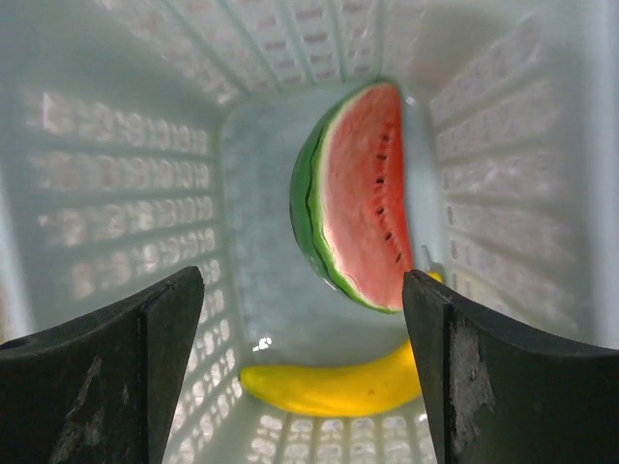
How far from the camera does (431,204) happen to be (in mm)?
271

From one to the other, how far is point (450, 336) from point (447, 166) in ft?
0.552

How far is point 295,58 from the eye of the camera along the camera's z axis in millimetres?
218

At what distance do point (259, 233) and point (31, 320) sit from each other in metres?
0.161

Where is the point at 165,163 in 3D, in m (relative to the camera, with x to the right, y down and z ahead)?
(-0.088, -0.038, 0.222)

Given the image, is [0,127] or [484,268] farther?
[484,268]

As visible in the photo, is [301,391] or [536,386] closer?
[536,386]

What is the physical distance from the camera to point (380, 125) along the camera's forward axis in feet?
0.775

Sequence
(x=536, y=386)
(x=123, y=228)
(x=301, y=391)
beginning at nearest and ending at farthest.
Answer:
(x=536, y=386)
(x=123, y=228)
(x=301, y=391)

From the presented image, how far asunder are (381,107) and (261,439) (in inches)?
9.40

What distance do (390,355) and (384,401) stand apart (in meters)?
0.033

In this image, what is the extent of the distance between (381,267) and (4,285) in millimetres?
186

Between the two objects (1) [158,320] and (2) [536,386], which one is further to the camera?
(1) [158,320]

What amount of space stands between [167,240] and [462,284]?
186mm

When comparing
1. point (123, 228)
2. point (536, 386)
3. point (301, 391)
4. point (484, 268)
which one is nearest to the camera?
point (536, 386)

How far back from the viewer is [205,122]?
0.259 metres

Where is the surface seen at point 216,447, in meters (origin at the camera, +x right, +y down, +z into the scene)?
(-0.066, 0.143, 0.247)

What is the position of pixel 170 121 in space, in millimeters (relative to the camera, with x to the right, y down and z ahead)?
(-86, -63, 222)

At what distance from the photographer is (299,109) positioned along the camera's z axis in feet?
0.904

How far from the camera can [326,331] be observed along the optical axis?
11.30 inches

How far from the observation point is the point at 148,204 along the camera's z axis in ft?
0.681

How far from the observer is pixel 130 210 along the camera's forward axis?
19.3cm

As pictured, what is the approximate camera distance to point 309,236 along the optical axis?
231 mm
